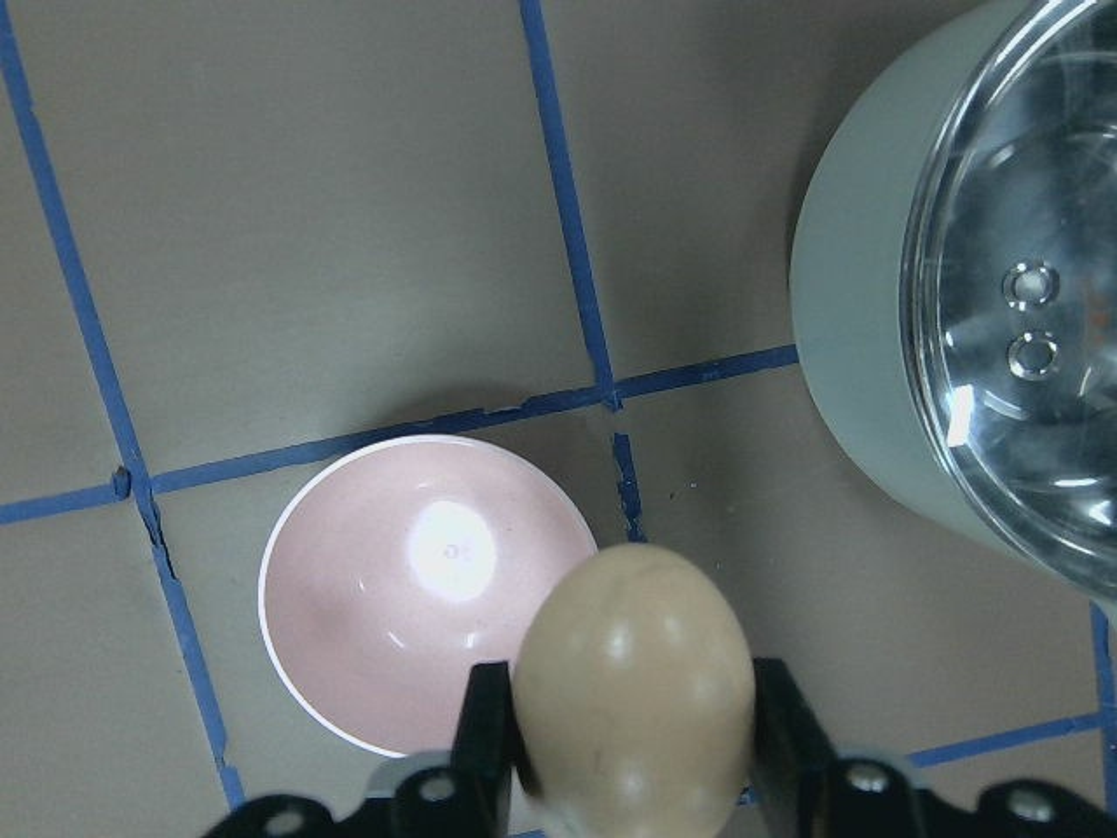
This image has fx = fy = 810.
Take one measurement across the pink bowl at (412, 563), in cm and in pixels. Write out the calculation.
Real size: about 14.0 cm
Opposite edges: (305, 709), (500, 449)
Apparent size = sqrt((500 - 305)^2 + (709 - 449)^2) = 325 px
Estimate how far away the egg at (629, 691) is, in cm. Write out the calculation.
Real size: about 4.3 cm
Opposite edges: (513, 691), (754, 691)
Apparent size = 754 - 513 = 241 px
Distance = focal length * real size / apparent size = 810 * 4.3 / 241 = 14.5 cm
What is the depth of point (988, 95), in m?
0.261
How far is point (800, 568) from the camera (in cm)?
42.2
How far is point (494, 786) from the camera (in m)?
0.122
